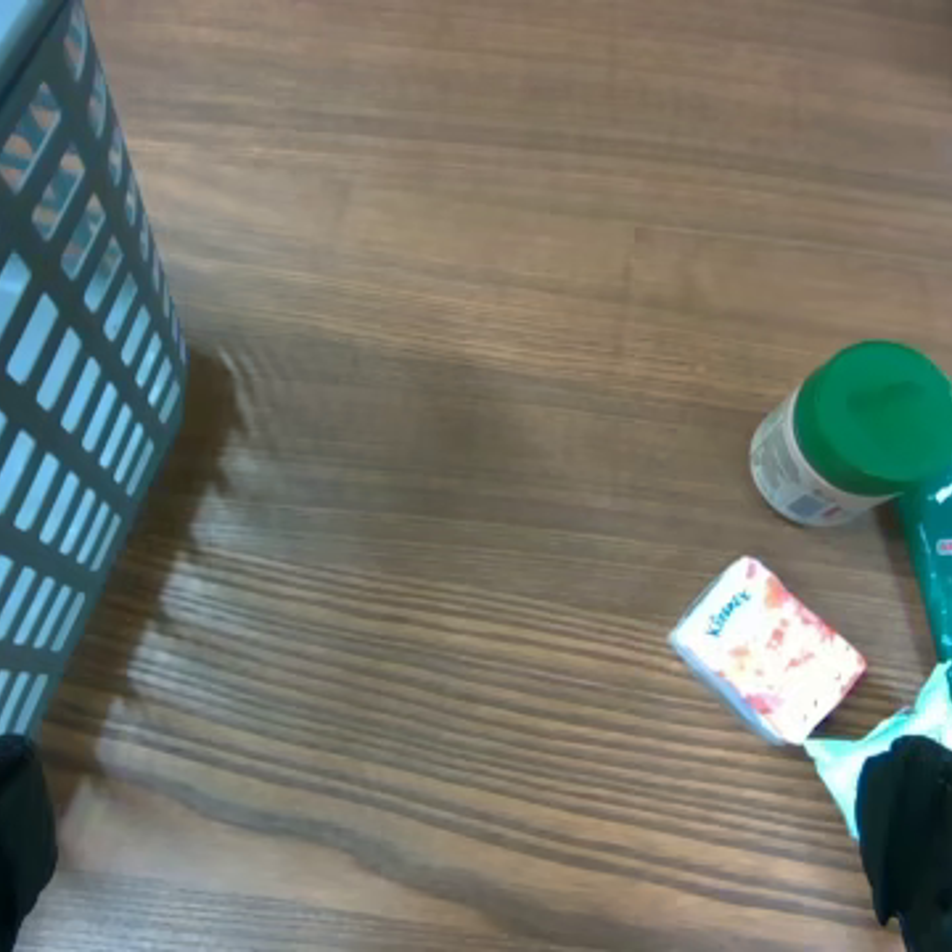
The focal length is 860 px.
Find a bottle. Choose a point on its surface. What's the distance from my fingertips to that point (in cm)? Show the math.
Where the fingertips would meet: at (459, 781), depth ≈ 9.5 cm
Bottle: at (855, 437), depth ≈ 36.7 cm
Ahead = object depth - fingertip depth = 36.7 - 9.5 = 27.2 cm
Right of the fingertips ≈ 16.7 cm
Down from the fingertips ≈ -5.1 cm
Distance = sqrt(ahead^2 + right^2 + down^2) = sqrt(27.2^2 + 16.7^2 + (-5.1)^2) = 32.3 cm
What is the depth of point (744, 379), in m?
0.466
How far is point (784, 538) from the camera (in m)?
0.440
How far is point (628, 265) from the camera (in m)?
0.485
